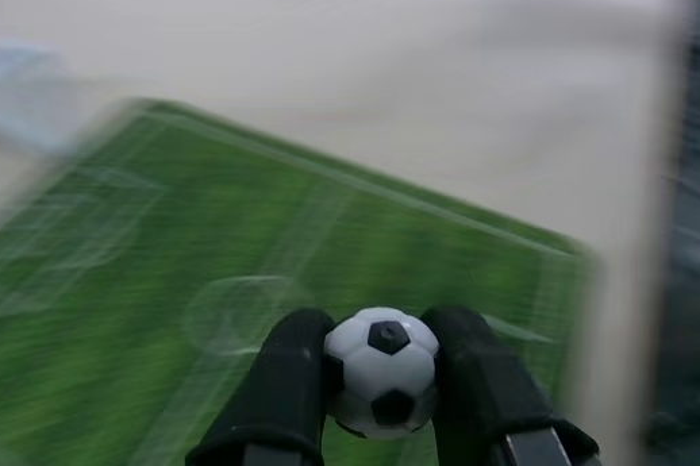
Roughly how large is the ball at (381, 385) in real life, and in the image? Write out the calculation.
Real size ≈ 2.2 cm
Edge pixels: (381, 308), (381, 438)
Size in pixels = 438 - 308 = 130 px
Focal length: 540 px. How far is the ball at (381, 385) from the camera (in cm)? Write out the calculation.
Depth = focal length * real size / size in pixels = 540 * 2.2 / 130 = 9.1 cm
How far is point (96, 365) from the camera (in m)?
0.193
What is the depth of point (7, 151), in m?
0.268
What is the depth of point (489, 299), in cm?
21.2
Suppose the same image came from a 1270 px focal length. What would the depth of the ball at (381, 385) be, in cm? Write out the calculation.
Depth = focal length * real size / size in pixels = 1270 * 2.2 / 130 = 21.5 cm
